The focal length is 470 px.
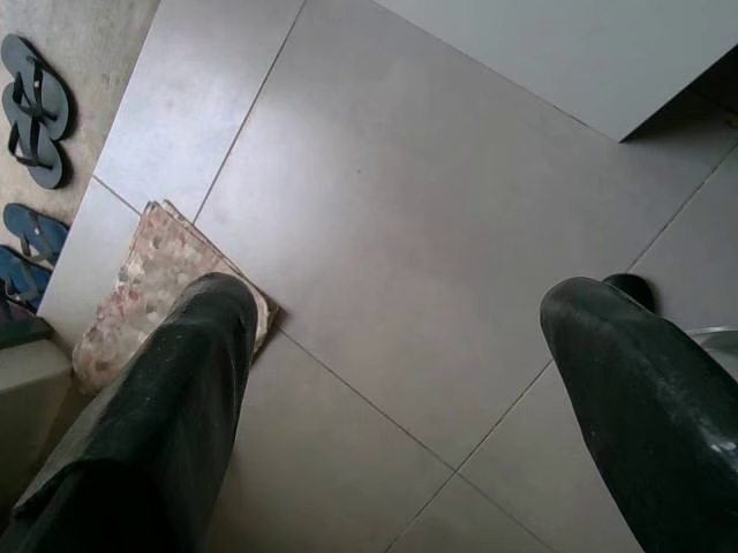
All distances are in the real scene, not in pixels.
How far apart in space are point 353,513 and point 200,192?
602 millimetres

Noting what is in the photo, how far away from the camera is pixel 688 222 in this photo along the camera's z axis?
1.881ft

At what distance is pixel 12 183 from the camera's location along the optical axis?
1.012 metres

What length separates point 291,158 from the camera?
28.36 inches

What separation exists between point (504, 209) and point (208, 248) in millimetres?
480

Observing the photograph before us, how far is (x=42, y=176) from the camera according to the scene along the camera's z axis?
37.81 inches

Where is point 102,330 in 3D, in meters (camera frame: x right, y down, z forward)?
(-0.517, 0.104, 0.889)

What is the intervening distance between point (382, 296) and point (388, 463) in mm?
278

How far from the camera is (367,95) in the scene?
67.0 centimetres

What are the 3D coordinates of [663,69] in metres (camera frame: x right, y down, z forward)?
(0.216, -0.153, 0.348)

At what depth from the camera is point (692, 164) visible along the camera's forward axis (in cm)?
56.2

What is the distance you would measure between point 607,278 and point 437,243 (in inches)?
8.94

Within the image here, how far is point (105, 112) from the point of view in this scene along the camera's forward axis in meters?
0.895

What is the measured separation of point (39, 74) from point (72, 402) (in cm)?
65.2

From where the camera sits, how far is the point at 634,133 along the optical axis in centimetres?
57.4

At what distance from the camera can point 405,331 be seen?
70.7 cm

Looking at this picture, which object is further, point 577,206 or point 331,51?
point 331,51

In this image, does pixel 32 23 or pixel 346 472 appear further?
pixel 32 23

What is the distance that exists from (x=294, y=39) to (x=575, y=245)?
49.8 cm

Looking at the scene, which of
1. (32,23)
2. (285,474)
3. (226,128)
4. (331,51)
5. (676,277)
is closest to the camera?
(676,277)

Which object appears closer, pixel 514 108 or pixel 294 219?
pixel 514 108

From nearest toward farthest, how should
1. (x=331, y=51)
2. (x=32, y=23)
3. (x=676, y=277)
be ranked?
1. (x=676, y=277)
2. (x=331, y=51)
3. (x=32, y=23)

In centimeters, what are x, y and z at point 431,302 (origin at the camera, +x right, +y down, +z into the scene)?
(8.5, 3.9, 68.8)
